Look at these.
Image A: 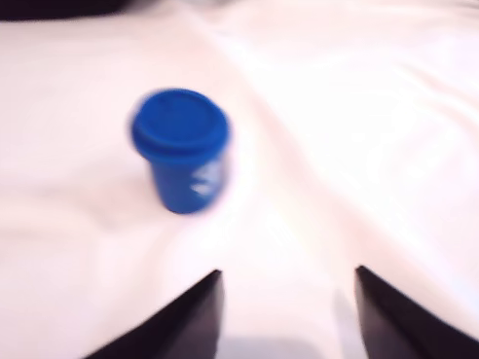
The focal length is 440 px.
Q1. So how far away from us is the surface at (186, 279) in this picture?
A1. ~17.9 cm

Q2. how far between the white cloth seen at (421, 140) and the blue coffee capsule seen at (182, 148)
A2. ~14.6 cm

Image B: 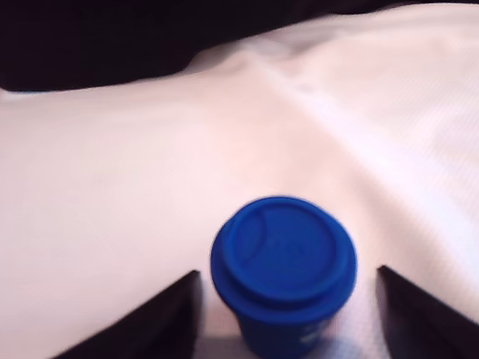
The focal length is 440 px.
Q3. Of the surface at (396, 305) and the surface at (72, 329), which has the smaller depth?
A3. the surface at (396, 305)

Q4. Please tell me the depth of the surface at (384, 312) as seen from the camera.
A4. ~12.0 cm

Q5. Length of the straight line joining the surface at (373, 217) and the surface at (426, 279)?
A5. ~3.0 cm

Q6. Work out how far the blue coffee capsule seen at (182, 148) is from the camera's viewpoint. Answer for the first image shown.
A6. ~15.7 cm

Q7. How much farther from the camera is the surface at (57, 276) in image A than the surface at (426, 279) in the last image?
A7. 3.1 cm

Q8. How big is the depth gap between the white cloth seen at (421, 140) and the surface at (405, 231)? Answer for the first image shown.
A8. ~4.2 cm

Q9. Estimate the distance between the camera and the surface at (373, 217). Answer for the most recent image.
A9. ~16.7 cm

